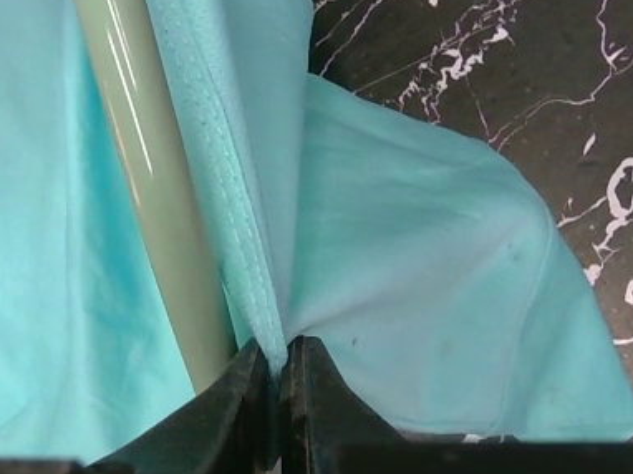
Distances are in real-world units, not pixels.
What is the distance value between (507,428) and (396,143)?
140 millimetres

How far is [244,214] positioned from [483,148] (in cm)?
19.9

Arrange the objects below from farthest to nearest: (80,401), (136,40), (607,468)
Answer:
(80,401) → (136,40) → (607,468)

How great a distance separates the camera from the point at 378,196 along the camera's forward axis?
29.0cm

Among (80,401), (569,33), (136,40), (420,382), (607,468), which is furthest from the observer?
(80,401)

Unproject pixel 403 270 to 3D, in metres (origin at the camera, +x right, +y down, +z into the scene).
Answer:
(0.036, 0.014, 0.268)

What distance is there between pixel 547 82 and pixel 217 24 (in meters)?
0.21

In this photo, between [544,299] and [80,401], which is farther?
[80,401]

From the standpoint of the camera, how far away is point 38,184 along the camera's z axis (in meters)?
0.36

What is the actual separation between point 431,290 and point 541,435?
8.3cm

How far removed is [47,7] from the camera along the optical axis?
37.0 centimetres

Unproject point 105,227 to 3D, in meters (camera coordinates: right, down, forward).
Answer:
(-0.111, -0.004, 0.342)

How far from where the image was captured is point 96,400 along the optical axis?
33.4 cm

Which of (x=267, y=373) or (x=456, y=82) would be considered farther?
(x=456, y=82)

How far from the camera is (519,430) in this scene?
284 mm

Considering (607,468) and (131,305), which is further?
(131,305)

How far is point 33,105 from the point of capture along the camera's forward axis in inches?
14.53

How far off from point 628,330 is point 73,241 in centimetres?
27.7

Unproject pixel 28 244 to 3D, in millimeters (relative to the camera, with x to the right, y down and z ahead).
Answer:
(-162, 4, 365)

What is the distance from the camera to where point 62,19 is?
1.195 feet

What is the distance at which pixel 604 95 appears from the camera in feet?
0.98

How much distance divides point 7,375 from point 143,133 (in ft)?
0.94

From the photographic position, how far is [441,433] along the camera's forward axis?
0.29 m
